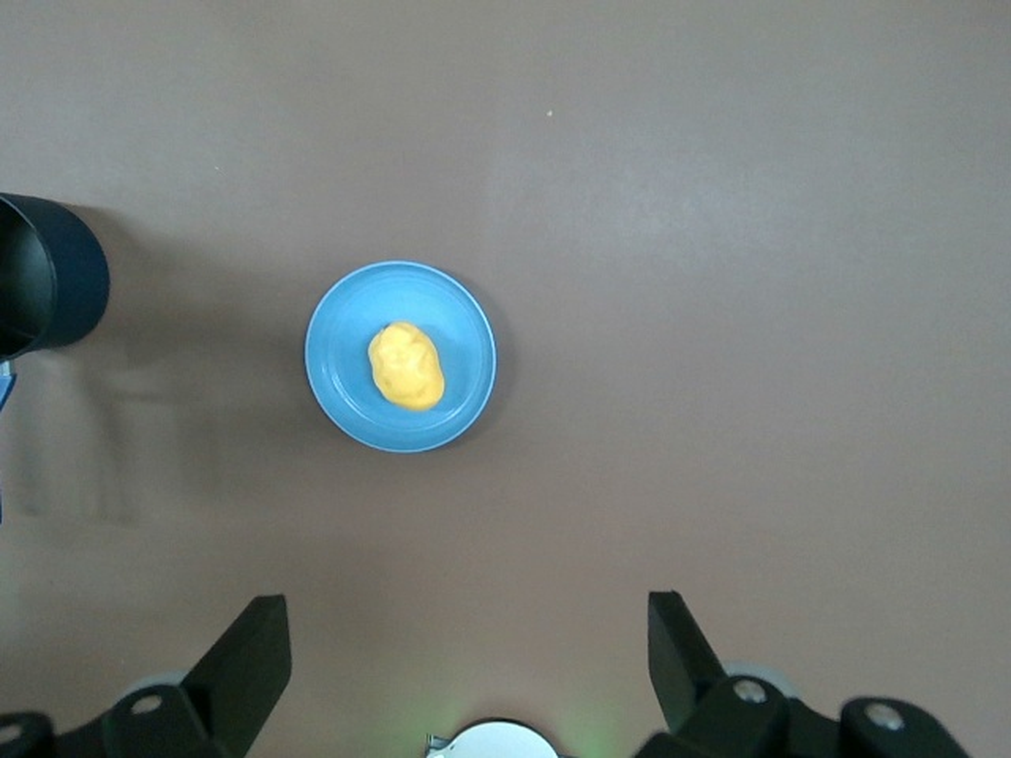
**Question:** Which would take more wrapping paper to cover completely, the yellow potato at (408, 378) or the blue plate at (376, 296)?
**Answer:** the blue plate

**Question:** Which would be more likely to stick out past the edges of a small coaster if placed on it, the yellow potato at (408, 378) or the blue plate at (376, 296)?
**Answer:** the blue plate

